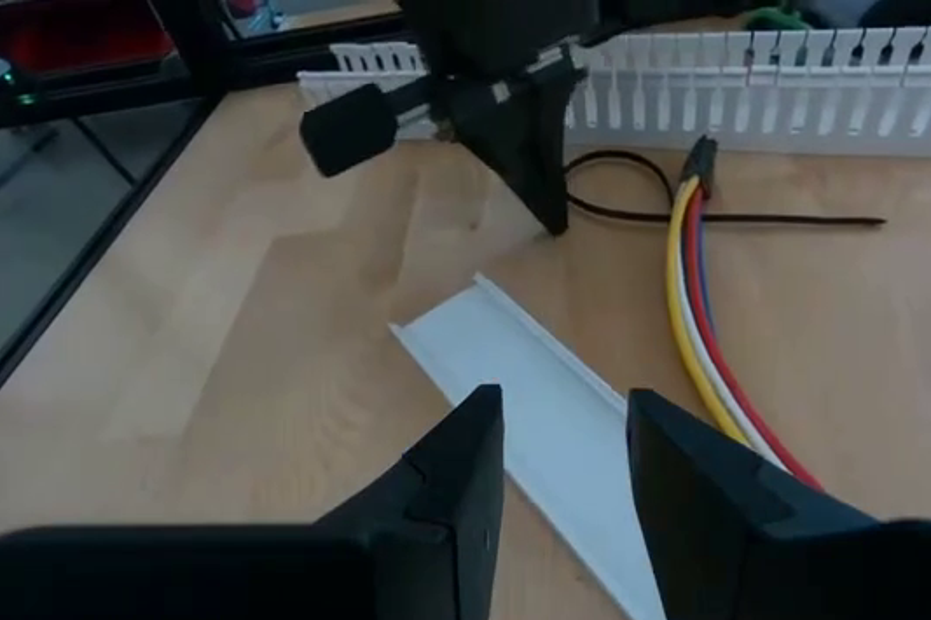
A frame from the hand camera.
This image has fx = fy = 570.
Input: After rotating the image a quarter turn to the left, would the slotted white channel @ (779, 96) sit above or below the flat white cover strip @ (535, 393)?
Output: above
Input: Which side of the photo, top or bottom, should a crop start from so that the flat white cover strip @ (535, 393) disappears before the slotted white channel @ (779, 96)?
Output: bottom
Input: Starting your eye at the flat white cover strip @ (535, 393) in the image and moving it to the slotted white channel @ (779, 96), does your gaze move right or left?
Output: right
